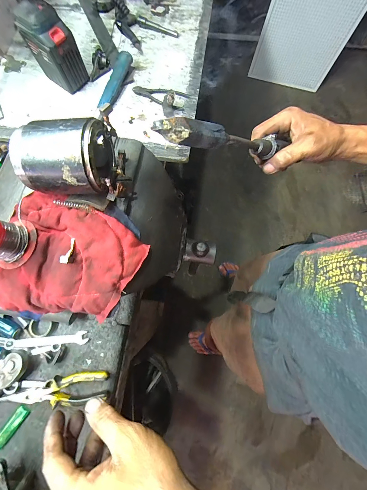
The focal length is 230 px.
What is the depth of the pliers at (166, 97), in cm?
61.3
